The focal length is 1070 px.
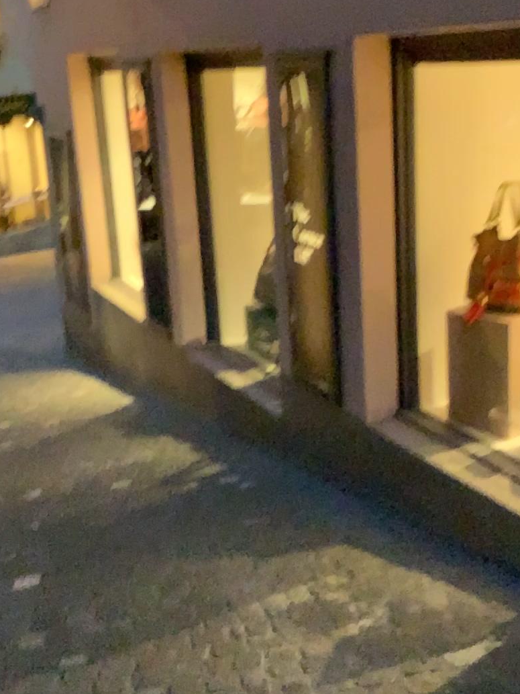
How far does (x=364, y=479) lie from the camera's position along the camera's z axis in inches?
177

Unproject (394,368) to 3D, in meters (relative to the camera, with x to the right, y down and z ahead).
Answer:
(0.54, 0.09, 4.32)

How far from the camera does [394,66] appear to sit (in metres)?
3.93

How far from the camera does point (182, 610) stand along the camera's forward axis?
11.1 feet

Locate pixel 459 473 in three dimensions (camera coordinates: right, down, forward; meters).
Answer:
(0.70, 0.45, 3.80)

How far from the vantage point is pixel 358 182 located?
13.5 feet

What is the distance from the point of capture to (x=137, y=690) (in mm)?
2867

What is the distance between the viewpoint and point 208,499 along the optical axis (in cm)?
450

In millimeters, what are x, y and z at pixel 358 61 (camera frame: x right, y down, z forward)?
(363, -1050, 3954)

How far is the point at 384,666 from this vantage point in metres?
2.88

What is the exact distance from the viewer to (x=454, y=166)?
13.9ft

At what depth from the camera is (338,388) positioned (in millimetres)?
4445

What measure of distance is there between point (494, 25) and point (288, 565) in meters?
1.86
